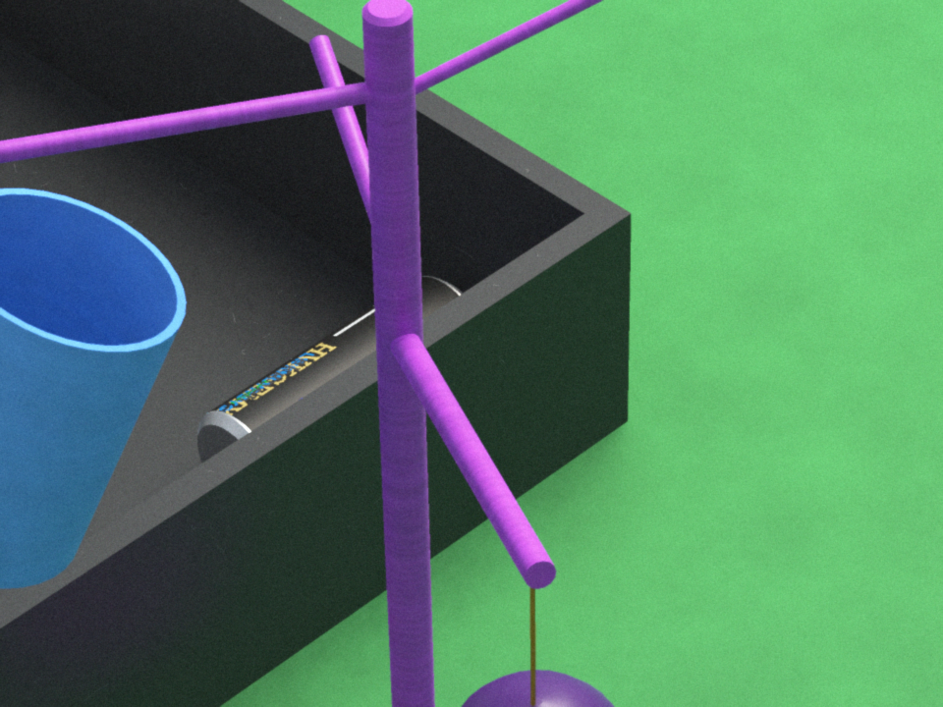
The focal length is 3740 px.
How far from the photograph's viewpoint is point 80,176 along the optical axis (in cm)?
180.4

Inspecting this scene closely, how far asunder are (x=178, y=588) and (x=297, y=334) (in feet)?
0.837

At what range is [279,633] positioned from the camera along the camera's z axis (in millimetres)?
1551

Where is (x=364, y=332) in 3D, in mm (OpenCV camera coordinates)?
(-47, -9, 1634)

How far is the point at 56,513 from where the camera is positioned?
4.088ft

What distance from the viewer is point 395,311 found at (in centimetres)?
128.1

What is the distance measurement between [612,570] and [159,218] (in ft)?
1.036

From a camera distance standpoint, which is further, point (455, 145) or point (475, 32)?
point (475, 32)

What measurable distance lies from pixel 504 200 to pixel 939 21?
357mm

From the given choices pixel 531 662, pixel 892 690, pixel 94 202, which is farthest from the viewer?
pixel 94 202

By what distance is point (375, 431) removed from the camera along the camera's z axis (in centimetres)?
153.1

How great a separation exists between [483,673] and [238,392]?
0.205 metres

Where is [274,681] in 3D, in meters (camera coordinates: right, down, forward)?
(-0.082, 0.136, 1.555)

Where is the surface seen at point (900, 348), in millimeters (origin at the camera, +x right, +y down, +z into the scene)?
(195, -2, 1705)

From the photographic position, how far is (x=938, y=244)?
5.774 feet

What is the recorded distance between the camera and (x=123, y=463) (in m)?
1.651

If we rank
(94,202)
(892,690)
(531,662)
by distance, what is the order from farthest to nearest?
(94,202) > (892,690) > (531,662)

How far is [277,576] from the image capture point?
1.530 meters

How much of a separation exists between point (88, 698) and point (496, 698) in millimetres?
295

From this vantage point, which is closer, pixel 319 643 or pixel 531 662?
pixel 531 662

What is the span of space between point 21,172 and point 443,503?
1.091ft

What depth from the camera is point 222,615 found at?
1514 millimetres
